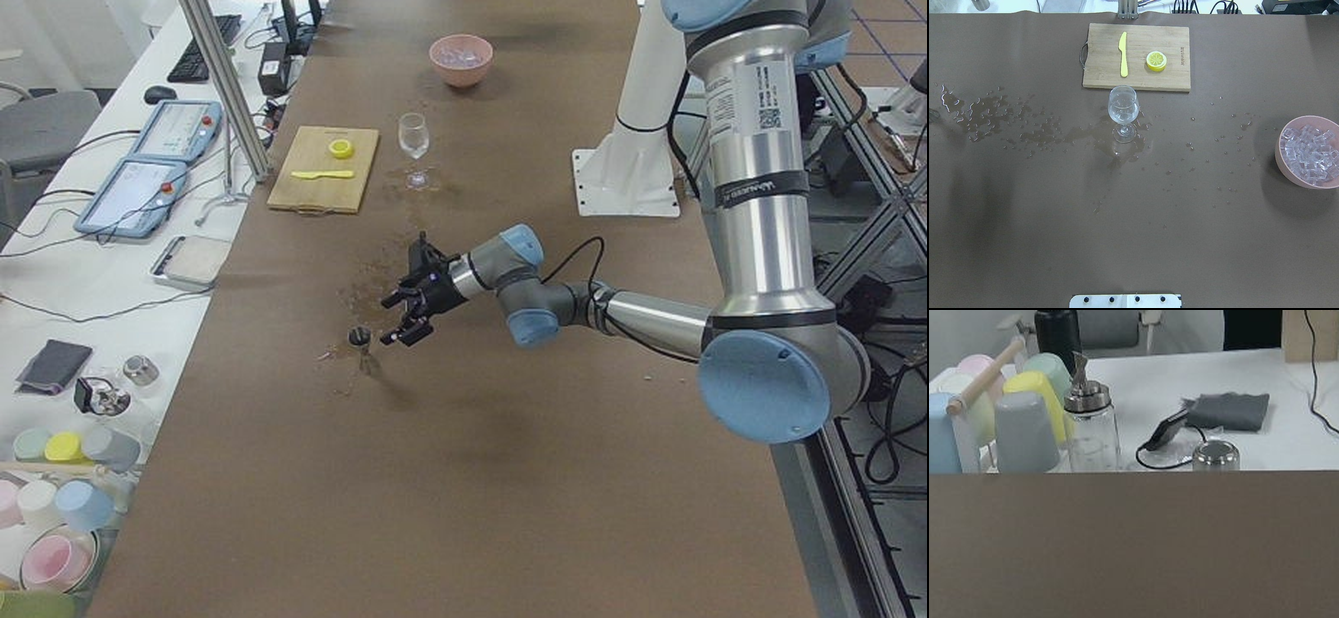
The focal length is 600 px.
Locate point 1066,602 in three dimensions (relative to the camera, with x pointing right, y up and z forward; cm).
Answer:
(-5.1, -10.3, 44.2)

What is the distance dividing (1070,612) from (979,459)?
30.8cm

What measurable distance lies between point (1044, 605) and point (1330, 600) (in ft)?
0.662

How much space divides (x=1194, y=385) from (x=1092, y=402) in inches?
18.88

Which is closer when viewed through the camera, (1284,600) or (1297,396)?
(1284,600)

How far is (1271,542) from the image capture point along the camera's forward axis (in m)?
0.486

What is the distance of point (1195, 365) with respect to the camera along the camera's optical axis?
3.860 feet

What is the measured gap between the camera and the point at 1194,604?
43.0 cm

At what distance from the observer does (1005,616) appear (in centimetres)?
43.3

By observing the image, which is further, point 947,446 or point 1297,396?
point 1297,396

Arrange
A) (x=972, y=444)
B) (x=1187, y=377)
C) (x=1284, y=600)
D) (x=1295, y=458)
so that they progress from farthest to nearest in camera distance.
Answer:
(x=1187, y=377) → (x=1295, y=458) → (x=972, y=444) → (x=1284, y=600)

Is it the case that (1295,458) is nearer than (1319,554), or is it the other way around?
(1319,554)

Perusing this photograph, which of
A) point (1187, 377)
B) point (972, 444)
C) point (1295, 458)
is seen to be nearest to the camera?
point (972, 444)

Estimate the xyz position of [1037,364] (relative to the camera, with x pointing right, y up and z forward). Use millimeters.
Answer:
(-124, 128, 761)

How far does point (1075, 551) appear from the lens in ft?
1.626

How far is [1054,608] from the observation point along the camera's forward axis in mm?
437

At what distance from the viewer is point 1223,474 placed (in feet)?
1.920

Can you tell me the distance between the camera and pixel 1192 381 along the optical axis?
3.633ft

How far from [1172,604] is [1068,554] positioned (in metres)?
0.105

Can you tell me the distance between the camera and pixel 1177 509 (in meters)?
0.540

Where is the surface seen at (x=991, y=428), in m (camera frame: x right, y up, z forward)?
(-0.172, 0.043, 0.708)

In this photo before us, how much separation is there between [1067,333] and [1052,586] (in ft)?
1.834

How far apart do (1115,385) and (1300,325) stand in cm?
34.9
